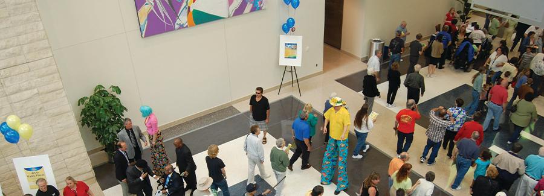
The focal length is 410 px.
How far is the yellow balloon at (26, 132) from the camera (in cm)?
605.5
